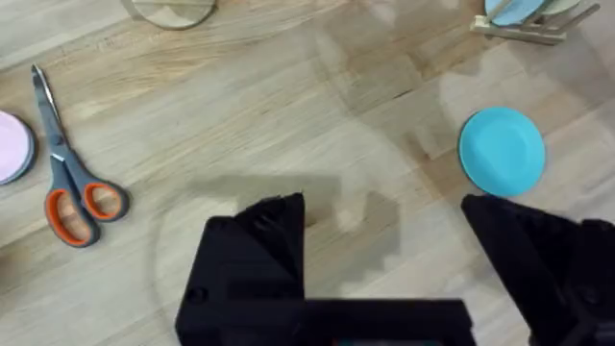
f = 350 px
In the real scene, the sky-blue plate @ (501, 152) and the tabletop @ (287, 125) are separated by 0.272 m, point to point.
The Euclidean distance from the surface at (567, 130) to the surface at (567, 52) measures 0.110 m.
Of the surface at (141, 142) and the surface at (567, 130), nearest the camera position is the surface at (141, 142).
